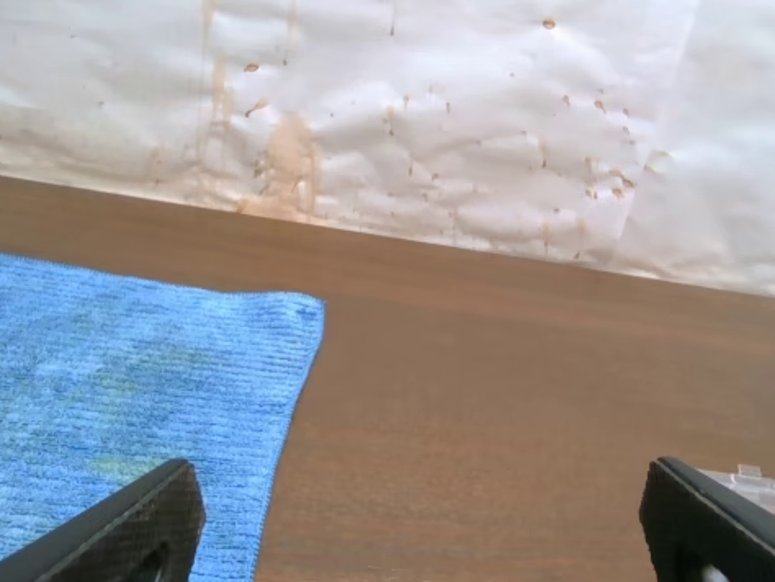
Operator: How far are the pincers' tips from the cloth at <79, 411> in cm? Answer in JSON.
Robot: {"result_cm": 29.8}
